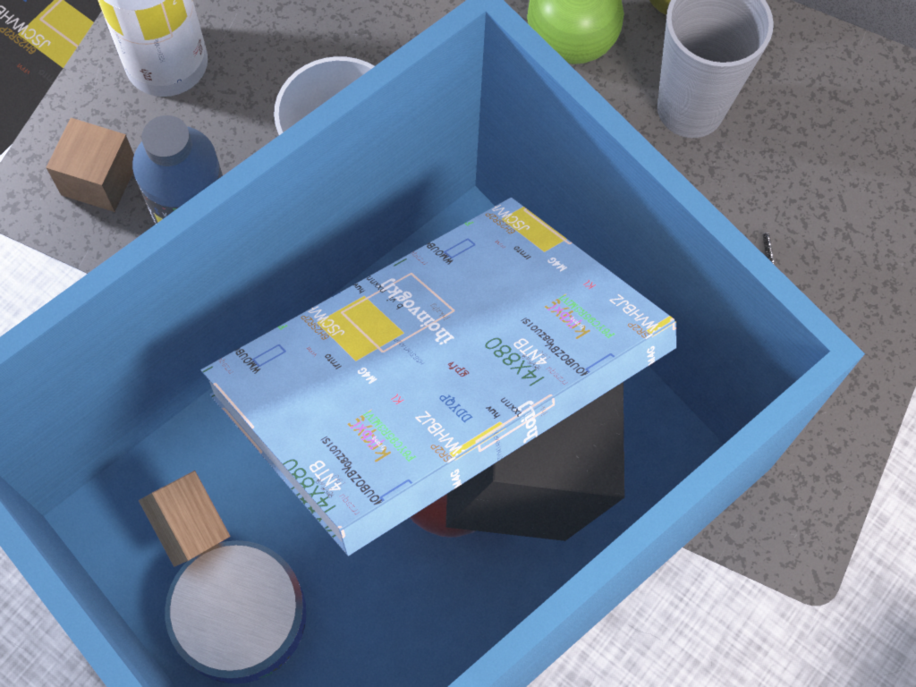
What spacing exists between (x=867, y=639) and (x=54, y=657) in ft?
1.71

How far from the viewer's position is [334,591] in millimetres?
900

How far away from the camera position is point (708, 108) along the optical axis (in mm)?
979

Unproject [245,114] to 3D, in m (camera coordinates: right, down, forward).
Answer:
(-0.156, -0.168, 1.028)

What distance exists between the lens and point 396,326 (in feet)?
2.54

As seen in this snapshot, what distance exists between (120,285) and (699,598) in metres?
0.42

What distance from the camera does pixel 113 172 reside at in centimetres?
97.2

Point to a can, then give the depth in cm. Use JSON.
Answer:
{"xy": [235, 612], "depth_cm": 86.0}

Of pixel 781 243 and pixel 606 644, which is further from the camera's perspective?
pixel 781 243

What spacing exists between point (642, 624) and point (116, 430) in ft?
1.18

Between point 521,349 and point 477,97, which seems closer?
point 521,349

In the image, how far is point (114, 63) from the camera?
1041mm

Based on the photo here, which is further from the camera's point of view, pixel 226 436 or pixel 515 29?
pixel 226 436

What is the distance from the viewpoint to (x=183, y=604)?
861 mm

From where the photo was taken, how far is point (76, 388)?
0.81 metres

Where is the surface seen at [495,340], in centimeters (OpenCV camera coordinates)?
(2.0, -0.2, 75.5)

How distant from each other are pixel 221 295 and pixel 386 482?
212 millimetres

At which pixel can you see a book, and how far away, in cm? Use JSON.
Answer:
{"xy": [436, 369], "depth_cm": 74.5}

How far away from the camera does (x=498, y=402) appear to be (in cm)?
72.2
